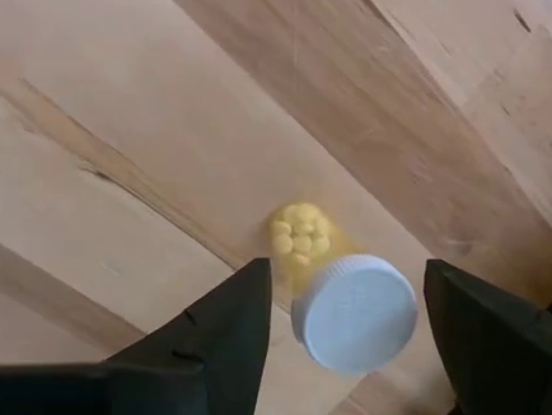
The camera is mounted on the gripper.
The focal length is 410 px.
Find: distance between gripper tips and the yellowish pill bottle at x=354, y=306. Roughly 2cm.
